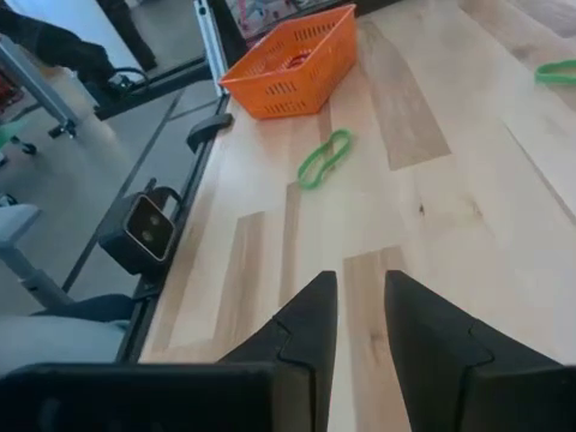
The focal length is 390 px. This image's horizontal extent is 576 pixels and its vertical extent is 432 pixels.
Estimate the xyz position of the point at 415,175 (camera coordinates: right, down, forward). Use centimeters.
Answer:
(9.3, -2.9, 27.5)

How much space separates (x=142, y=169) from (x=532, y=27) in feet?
8.88

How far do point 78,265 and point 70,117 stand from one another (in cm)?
241.1

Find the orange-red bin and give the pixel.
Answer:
(293, 60)

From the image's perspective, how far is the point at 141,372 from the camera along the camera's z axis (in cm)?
3.7

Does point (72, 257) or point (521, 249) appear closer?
point (521, 249)

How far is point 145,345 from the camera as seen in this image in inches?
10.48

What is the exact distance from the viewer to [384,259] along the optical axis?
0.23m

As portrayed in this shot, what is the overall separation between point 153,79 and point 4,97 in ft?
14.02

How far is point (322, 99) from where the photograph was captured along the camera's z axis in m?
0.41

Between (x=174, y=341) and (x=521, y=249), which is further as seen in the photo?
(x=174, y=341)

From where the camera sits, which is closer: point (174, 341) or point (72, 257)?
point (174, 341)

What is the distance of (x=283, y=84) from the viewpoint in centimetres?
38.6

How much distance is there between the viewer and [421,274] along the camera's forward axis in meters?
0.21

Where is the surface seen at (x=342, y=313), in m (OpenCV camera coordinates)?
(0.031, 0.055, 0.217)

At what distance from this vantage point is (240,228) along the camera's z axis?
317 millimetres

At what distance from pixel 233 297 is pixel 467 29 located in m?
0.38

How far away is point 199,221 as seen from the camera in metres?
0.35
